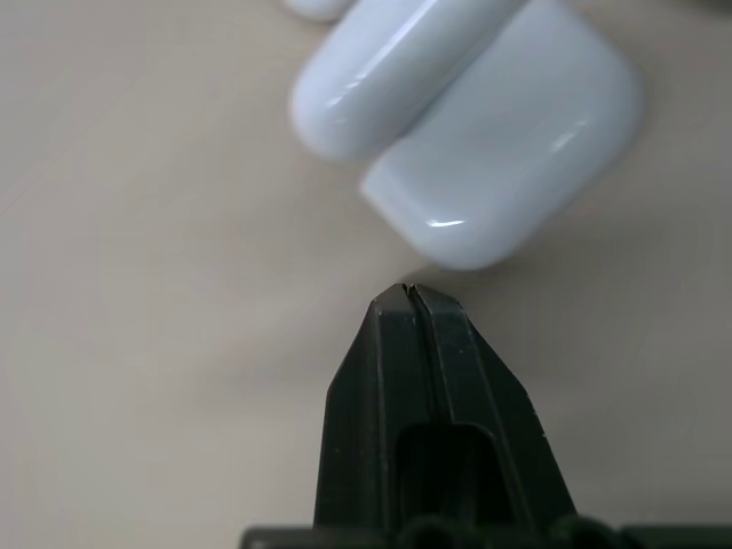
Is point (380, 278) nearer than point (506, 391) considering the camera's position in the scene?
No

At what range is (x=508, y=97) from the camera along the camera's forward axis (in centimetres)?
6.7

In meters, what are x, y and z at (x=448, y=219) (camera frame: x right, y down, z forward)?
(0.013, -0.009, 0.073)

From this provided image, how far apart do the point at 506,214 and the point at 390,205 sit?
1.9cm

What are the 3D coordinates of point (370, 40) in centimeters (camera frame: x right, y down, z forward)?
(0.1, -3.4, 6.5)

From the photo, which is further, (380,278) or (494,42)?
(380,278)

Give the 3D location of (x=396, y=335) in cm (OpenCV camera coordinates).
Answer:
(0.5, 0.9, 7.0)

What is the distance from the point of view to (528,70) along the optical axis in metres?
0.066

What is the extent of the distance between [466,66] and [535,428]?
2.11 inches

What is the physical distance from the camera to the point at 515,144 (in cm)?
6.8

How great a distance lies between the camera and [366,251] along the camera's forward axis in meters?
0.091

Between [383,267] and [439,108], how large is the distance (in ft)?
0.108

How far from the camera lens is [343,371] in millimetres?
72

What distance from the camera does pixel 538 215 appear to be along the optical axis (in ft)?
0.233

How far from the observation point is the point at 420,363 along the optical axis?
6.7 centimetres

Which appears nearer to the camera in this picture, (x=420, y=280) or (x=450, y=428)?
(x=450, y=428)

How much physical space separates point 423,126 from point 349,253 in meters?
0.031

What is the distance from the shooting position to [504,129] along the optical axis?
0.068 meters

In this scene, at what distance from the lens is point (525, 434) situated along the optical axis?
0.200 ft

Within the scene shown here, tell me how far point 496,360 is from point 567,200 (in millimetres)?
28

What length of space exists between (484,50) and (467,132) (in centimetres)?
1.2
